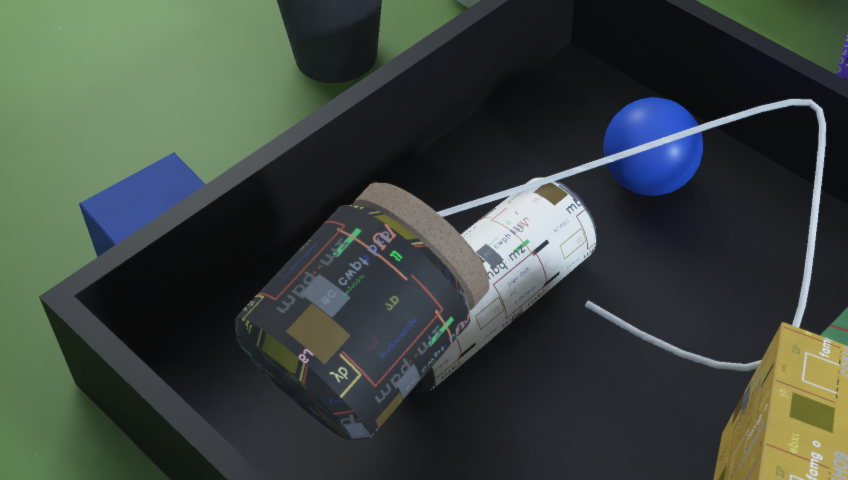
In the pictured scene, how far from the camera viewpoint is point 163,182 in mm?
685

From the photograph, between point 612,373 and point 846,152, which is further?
point 846,152

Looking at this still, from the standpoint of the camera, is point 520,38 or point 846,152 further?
point 520,38

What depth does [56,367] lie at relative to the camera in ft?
2.22

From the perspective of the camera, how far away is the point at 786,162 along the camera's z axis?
2.463 feet

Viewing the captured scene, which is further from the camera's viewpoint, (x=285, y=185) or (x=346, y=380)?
(x=285, y=185)

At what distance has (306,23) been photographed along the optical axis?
77.7 centimetres

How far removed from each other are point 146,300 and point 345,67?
0.23 metres

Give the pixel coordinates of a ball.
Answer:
(657, 161)

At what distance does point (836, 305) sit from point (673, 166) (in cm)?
11.6

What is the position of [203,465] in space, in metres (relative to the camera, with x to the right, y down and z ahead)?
(-0.098, 0.101, 0.561)

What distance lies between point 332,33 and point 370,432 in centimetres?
31.2

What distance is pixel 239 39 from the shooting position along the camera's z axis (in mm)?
851

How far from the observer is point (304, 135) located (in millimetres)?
681

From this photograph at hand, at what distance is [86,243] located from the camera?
0.73 m

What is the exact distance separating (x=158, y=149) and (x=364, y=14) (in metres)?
0.15

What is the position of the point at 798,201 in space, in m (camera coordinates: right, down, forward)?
(0.219, -0.023, 0.736)

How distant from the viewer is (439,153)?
77.1cm
